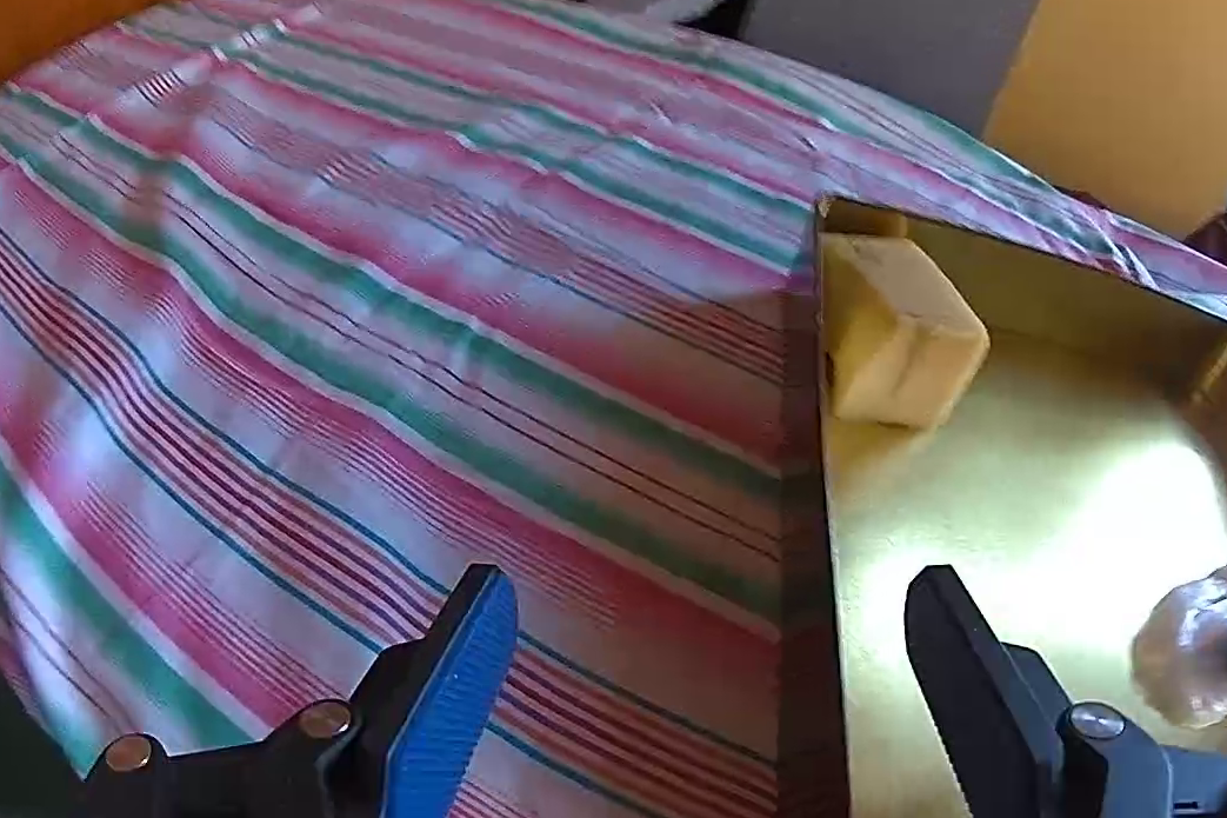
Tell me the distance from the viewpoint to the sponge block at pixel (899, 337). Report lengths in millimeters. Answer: 259 mm
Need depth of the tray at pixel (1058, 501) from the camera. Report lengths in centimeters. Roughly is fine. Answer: 29 cm
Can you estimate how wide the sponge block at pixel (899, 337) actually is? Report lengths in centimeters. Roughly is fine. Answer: 6 cm
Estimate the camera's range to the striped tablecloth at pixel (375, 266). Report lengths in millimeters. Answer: 300 mm
